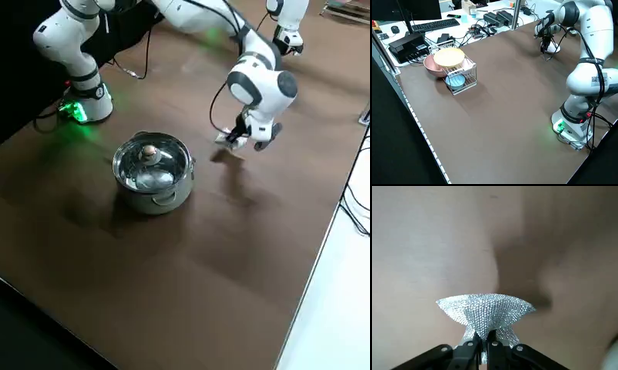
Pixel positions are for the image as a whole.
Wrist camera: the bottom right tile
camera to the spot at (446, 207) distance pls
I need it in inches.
About 5.9 inches.
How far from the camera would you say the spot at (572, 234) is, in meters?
About 0.155 meters.
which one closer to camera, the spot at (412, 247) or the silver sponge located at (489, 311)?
The silver sponge located at (489, 311).
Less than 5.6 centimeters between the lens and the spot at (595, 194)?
No.
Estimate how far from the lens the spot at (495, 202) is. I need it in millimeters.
About 145 millimeters.
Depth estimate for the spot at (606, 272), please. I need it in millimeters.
About 176 millimeters.
